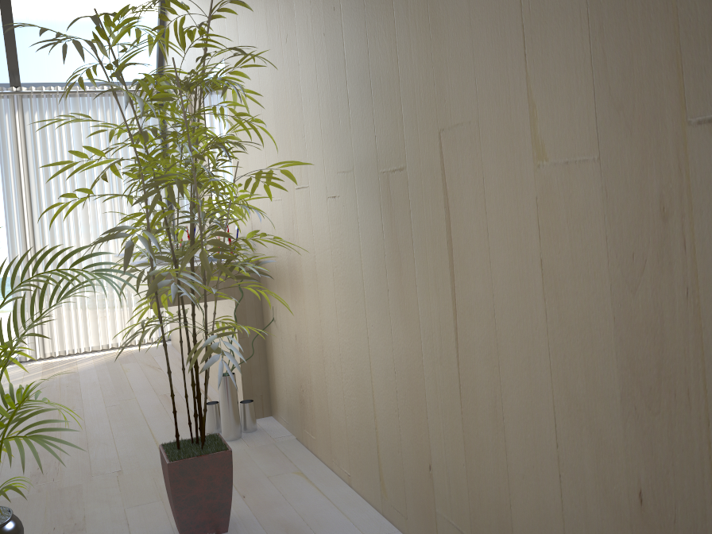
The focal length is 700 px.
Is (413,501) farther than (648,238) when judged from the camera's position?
Yes

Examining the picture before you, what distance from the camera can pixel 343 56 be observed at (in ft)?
7.25

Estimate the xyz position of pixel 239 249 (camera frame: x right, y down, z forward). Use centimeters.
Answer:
(-36, -6, 220)

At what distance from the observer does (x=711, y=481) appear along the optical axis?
1.11 m

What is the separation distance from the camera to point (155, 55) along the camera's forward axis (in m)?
15.1

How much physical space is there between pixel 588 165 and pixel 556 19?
28 centimetres

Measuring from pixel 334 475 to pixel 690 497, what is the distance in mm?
1707

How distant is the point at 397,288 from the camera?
6.71 feet

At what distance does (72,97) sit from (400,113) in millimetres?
4280

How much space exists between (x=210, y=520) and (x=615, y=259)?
1591mm

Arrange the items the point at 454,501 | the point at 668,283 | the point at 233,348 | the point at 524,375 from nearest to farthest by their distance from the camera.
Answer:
1. the point at 668,283
2. the point at 524,375
3. the point at 454,501
4. the point at 233,348

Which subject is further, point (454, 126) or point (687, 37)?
point (454, 126)

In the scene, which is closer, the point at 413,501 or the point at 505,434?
the point at 505,434

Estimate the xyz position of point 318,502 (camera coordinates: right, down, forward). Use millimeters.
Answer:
(-130, 800, 2468)

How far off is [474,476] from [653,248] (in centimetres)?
84

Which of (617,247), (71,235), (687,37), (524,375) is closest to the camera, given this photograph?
(687,37)

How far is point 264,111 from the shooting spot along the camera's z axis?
3.09m

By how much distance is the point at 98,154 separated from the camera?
2.09 metres

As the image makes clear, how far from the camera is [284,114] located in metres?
2.84

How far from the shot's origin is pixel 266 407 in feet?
11.5

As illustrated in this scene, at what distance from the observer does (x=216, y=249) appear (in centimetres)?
215

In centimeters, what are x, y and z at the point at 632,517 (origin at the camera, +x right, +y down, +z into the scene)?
(48, 44, 128)

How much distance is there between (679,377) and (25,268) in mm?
1737
